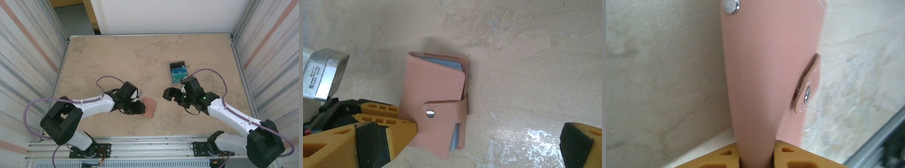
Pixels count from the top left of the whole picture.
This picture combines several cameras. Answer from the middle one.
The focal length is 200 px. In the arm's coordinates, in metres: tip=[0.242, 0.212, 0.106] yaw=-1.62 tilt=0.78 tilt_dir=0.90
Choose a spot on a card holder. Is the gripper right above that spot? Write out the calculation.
Card holder: pixel (436, 100)
Going straight down, the gripper lands at: (541, 95)
Error right in the picture ≈ -0.099 m
Error up in the picture ≈ -0.016 m
Picture right, in the arm's axes = (cos(yaw), sin(yaw)) = (cos(-1.62), sin(-1.62)) = (-0.049, -0.999)
Picture up, in the arm's axes = (-sin(yaw), cos(yaw)) = (0.999, -0.049)
Move = error right × picture right + error up × picture up = -0.099 × (-0.049, -0.999) + (-0.016) × (0.999, -0.049) = (-0.011, 0.100) m
Goal = tip + move = (0.242, 0.212) + (-0.011, 0.100) = (0.231, 0.312) m
Distance to move = √((-0.011)² + 0.100²) = 0.101 m
Lined up (within 0.02 m)? 0.101 ≥ 0.02, so no
